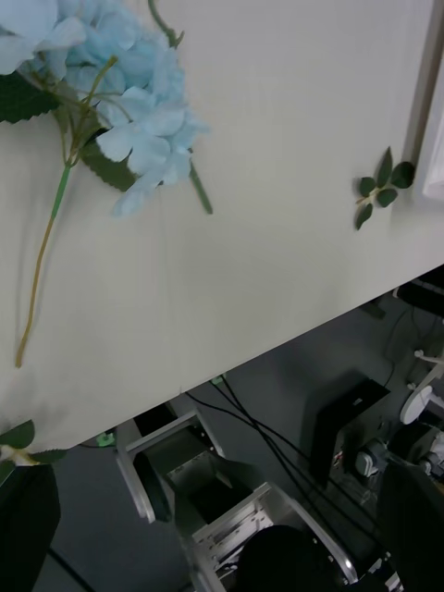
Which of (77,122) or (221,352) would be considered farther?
(221,352)

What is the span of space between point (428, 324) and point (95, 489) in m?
2.752

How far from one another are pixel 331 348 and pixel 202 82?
6.917ft

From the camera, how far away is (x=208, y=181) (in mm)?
389

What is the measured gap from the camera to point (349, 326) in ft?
7.435

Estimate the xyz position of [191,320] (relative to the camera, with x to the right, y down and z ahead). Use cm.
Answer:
(-3.6, 3.0, 45.4)

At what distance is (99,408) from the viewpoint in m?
0.427

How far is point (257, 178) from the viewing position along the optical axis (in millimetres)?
426

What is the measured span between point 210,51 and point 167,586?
2745 millimetres

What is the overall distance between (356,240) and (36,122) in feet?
1.582

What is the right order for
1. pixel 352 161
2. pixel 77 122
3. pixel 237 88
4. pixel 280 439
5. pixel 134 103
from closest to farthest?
1. pixel 134 103
2. pixel 77 122
3. pixel 237 88
4. pixel 352 161
5. pixel 280 439

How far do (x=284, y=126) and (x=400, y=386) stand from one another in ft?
10.805

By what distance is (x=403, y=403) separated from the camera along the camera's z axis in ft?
11.130

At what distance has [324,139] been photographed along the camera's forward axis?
0.461 m

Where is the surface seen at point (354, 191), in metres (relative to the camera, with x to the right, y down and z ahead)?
(0.201, -0.157, 0.539)

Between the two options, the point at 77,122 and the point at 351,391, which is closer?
the point at 77,122

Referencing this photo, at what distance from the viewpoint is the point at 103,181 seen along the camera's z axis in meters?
0.327

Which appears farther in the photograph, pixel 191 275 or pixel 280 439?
pixel 280 439

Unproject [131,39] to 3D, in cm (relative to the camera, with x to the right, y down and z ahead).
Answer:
(-5.5, -16.1, 22.5)

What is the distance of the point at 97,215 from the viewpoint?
336 mm

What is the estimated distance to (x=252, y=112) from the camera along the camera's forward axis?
38.6cm

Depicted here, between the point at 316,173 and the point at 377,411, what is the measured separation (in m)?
2.530

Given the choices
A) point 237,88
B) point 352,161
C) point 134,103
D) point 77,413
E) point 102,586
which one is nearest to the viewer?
point 134,103
